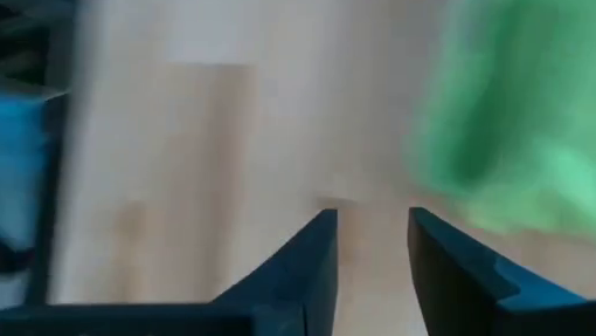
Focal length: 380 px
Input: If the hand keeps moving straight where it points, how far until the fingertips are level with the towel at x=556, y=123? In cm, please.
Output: About 3.8 centimetres.
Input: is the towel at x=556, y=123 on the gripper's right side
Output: Yep.
